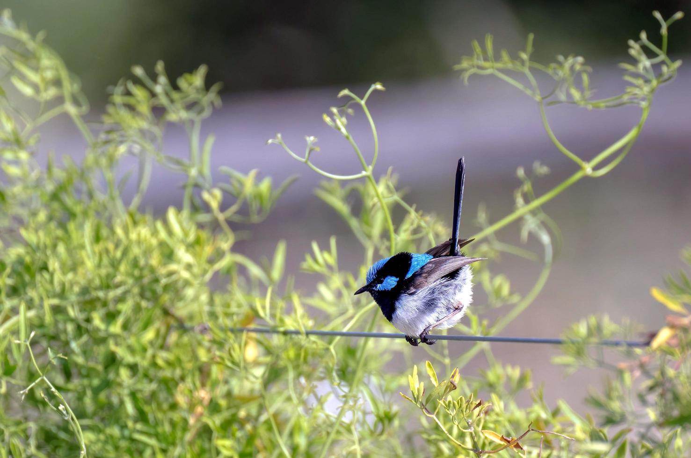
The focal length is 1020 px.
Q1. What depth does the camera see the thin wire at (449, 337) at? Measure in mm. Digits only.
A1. 557

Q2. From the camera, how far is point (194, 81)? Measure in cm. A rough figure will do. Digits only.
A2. 72

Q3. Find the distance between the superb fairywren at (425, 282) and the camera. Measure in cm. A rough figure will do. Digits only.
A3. 65

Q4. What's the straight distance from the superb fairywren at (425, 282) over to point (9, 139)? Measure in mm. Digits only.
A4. 308

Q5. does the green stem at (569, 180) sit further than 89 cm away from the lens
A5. no

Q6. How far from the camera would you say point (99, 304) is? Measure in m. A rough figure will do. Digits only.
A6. 0.66

